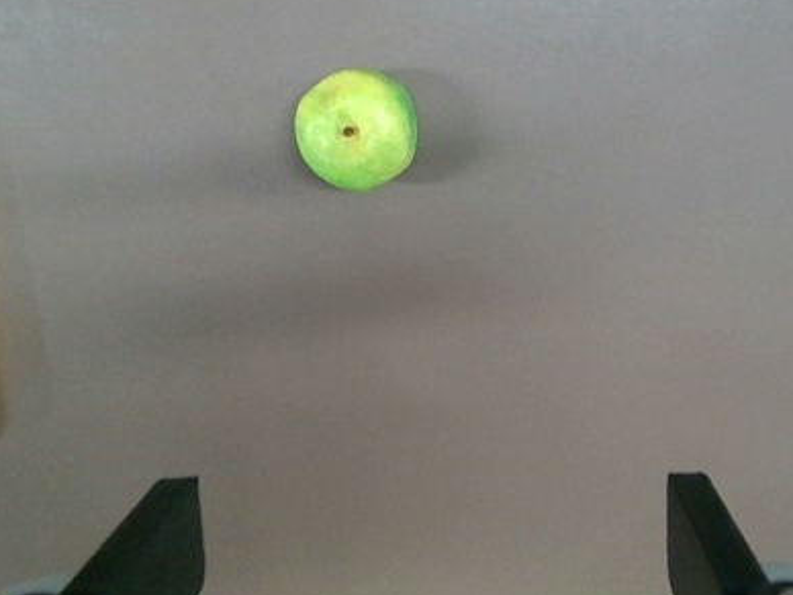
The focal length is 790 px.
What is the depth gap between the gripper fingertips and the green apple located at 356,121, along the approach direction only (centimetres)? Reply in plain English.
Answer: Along the tool axis, the green apple located at 356,121 sits beyond the tool tip by 34.7 centimetres.
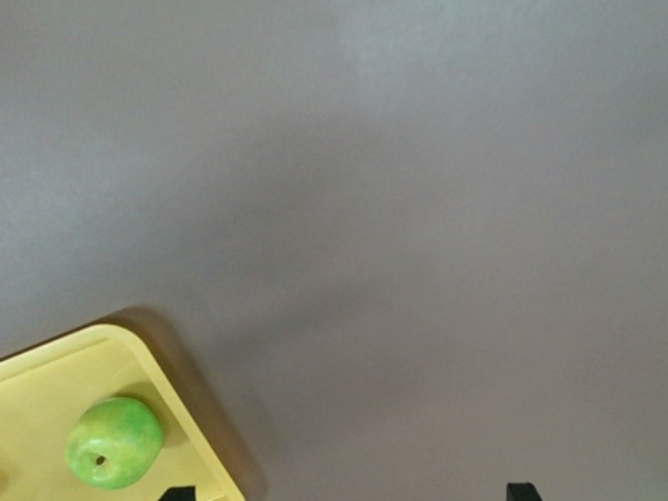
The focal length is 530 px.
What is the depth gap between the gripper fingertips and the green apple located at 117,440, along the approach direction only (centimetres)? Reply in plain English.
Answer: Along the tool axis, the green apple located at 117,440 sits beyond the tool tip by 29.7 centimetres.
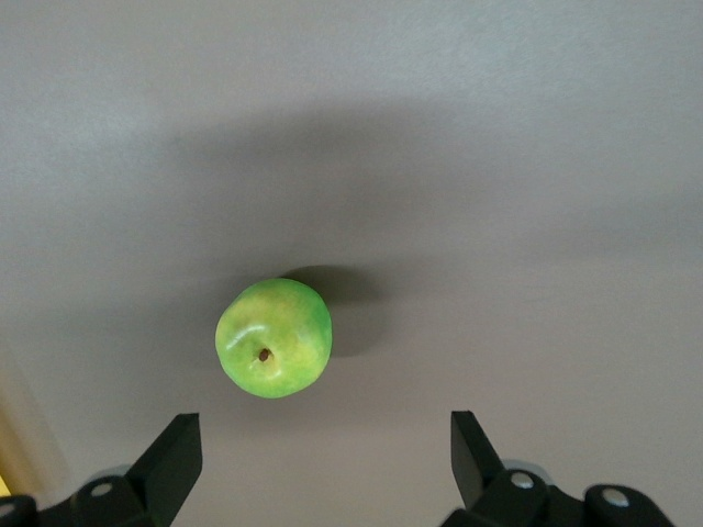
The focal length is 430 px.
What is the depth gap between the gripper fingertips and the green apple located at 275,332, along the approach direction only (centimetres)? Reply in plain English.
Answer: Along the tool axis, the green apple located at 275,332 sits beyond the tool tip by 11.5 centimetres.
